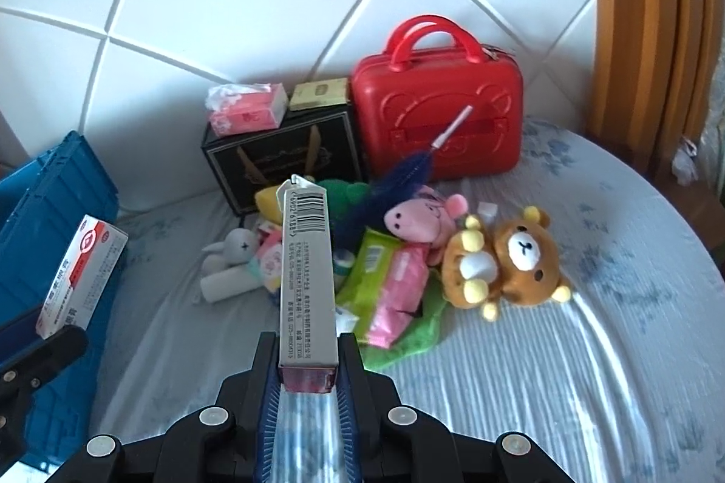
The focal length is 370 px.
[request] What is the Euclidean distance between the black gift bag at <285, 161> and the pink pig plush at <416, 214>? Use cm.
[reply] around 29.1 cm
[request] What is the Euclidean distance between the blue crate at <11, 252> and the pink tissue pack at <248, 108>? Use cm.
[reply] around 42.9 cm
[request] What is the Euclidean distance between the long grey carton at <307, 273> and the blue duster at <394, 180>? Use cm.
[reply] around 44.6 cm
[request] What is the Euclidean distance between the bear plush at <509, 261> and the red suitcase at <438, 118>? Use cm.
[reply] around 27.1 cm
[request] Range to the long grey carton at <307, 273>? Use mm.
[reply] around 120 mm
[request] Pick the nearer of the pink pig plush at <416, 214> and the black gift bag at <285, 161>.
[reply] the pink pig plush
